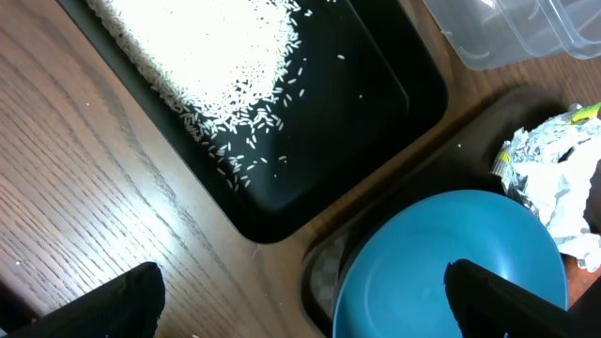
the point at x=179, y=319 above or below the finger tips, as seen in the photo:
below
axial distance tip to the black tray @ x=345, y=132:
17.2 cm
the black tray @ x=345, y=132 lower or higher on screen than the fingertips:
higher
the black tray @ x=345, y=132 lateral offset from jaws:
3.5 cm right
